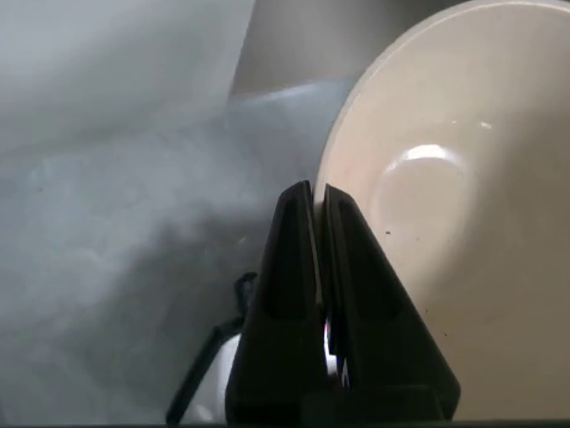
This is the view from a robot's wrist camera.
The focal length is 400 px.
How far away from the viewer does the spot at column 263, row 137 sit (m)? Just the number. 0.697
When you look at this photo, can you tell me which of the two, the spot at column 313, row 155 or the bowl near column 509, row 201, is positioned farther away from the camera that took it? spot at column 313, row 155
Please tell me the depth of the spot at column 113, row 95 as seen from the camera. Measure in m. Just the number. 0.365
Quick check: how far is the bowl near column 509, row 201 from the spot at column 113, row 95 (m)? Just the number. 0.335
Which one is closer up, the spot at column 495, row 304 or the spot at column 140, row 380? spot at column 495, row 304
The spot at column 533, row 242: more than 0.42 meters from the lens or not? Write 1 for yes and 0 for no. 0
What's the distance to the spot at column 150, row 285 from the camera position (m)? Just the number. 0.655
